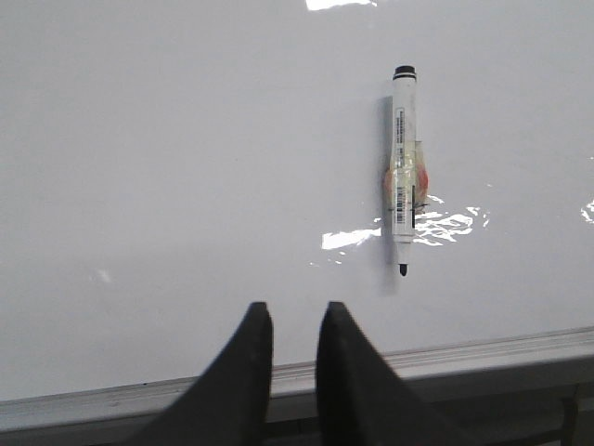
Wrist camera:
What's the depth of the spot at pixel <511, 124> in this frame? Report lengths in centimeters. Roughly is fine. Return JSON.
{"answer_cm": 32}

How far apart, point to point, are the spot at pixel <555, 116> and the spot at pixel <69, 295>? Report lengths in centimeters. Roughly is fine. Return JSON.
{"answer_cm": 36}

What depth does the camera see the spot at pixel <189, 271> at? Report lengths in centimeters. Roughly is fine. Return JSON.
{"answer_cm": 31}

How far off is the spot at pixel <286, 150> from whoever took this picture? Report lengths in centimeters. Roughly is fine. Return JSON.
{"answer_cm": 32}

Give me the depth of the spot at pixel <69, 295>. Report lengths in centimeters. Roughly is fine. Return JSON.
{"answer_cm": 31}

